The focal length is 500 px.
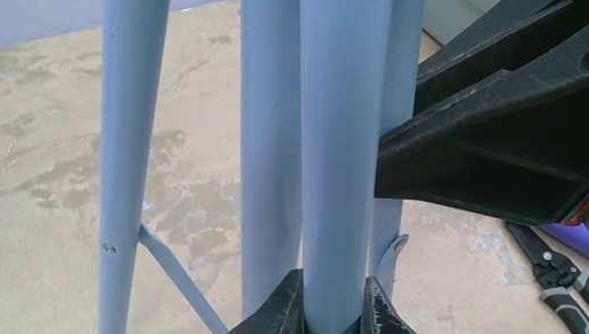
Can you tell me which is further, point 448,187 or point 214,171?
point 214,171

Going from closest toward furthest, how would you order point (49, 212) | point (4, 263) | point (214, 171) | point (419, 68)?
point (419, 68)
point (4, 263)
point (49, 212)
point (214, 171)

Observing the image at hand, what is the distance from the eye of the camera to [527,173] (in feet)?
0.516

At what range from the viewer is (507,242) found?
1.310 feet

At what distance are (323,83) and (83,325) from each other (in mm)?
307

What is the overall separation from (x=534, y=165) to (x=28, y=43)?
51.0 centimetres

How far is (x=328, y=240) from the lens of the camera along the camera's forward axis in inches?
3.73

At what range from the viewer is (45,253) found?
14.27 inches

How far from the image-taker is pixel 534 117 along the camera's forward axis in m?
0.140

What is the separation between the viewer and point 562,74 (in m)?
0.129

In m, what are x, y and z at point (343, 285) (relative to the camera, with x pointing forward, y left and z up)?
(0.101, -0.010, -0.025)

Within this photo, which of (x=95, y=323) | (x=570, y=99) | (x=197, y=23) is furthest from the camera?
(x=197, y=23)

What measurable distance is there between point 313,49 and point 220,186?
1.138ft

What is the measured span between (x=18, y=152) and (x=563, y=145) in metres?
0.409

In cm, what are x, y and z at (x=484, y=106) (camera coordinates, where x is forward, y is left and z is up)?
(13.8, -5.5, 1.8)

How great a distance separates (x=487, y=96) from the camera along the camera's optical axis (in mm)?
138

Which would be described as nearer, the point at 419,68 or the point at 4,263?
the point at 419,68

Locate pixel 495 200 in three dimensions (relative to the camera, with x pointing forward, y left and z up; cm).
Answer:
(16.2, -6.9, -1.1)

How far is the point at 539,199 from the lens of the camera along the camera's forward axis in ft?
0.525

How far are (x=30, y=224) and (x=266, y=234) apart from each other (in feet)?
0.975

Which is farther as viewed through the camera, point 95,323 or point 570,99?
point 95,323

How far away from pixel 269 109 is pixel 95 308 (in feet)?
0.904

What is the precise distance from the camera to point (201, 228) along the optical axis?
387 millimetres
